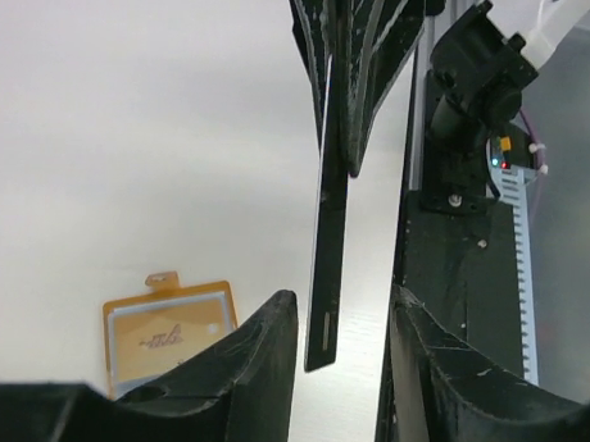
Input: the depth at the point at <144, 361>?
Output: 39.6 cm
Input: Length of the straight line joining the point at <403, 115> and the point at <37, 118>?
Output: 37.7 cm
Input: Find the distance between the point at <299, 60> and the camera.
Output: 58.9 cm
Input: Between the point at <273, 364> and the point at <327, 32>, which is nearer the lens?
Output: the point at <273, 364>
